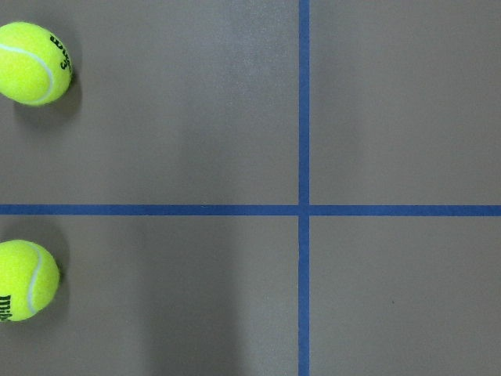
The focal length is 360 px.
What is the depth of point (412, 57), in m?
0.343
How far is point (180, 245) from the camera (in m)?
0.345
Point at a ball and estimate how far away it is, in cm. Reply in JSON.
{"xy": [35, 63], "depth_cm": 29.5}
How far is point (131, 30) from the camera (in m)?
0.353
